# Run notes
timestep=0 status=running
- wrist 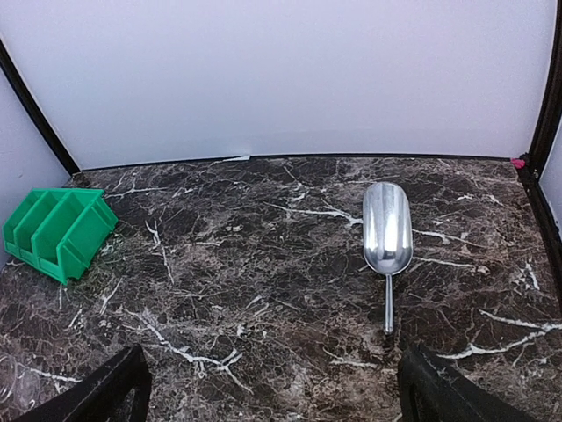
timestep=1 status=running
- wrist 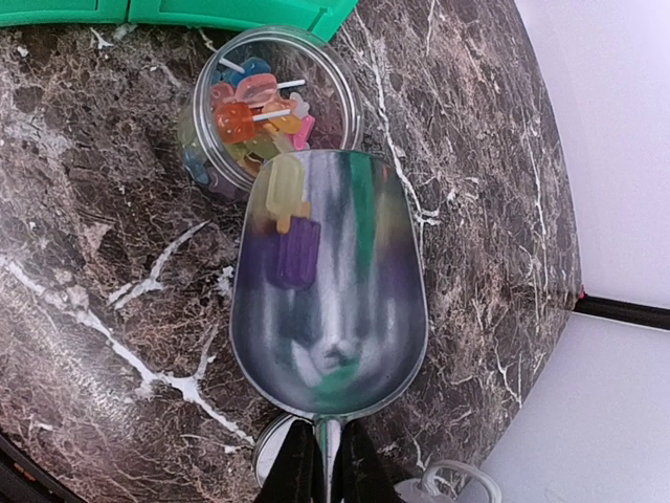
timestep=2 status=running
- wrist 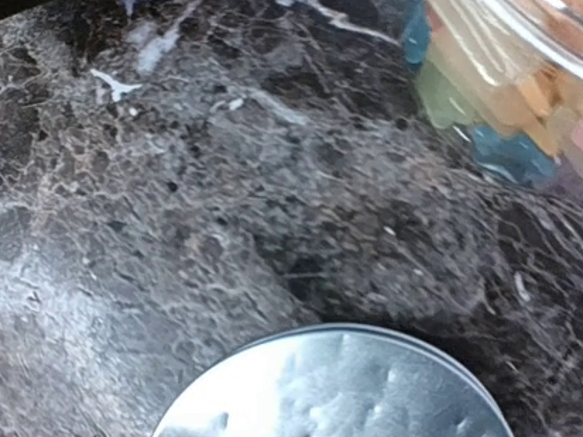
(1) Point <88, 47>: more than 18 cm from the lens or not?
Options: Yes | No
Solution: No
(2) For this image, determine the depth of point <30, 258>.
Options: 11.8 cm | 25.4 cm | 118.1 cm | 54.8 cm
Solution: 11.8 cm
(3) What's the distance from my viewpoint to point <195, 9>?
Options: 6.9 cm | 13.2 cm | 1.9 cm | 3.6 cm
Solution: 13.2 cm
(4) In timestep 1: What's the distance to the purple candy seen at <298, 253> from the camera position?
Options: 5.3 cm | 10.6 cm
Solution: 10.6 cm
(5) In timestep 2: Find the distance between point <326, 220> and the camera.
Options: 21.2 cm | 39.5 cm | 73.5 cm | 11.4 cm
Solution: 11.4 cm
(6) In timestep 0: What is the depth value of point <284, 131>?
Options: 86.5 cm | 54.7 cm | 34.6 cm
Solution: 54.7 cm
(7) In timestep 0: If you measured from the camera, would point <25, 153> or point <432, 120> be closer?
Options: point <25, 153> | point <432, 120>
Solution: point <432, 120>
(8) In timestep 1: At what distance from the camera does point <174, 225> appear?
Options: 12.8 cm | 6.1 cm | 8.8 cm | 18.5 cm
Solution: 18.5 cm
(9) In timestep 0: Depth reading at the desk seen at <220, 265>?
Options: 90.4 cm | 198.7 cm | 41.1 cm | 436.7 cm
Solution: 41.1 cm
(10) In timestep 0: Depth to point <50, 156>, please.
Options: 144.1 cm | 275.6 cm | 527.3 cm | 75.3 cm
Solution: 75.3 cm
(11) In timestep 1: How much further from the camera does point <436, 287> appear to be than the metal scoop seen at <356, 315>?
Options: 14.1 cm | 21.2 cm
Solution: 21.2 cm
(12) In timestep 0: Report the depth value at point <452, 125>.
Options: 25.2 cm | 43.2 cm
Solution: 43.2 cm
